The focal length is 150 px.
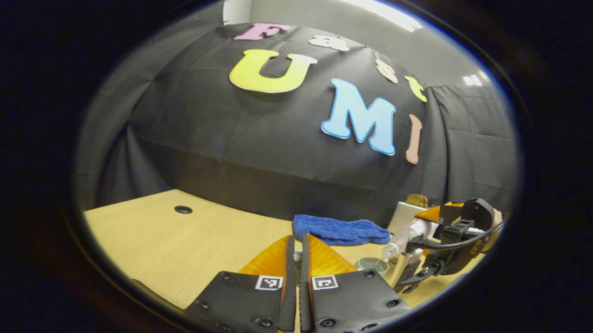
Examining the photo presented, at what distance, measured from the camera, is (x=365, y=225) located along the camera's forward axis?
0.507m

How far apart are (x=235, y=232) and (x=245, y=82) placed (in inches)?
22.82

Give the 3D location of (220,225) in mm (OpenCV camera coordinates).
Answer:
(-196, 163, 322)

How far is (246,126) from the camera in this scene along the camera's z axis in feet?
1.558

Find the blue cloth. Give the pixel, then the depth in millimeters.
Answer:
(340, 230), 427 millimeters

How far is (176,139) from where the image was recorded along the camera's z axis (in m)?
0.430

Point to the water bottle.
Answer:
(405, 236)

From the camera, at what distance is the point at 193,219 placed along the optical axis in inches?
11.60

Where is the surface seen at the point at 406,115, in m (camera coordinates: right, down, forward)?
(0.617, -0.347, 0.603)

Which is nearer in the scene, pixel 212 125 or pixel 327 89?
pixel 212 125

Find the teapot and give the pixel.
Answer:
(370, 264)

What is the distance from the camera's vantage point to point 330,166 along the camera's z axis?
0.530m

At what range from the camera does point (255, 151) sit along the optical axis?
0.485 metres

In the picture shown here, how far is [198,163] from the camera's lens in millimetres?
452

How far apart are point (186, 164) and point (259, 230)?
1.267ft

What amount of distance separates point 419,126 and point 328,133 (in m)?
0.640

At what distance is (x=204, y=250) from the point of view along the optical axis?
0.644 ft

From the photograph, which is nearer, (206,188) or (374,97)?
(206,188)

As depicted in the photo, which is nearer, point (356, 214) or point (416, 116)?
point (356, 214)

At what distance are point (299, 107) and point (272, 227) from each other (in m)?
0.481
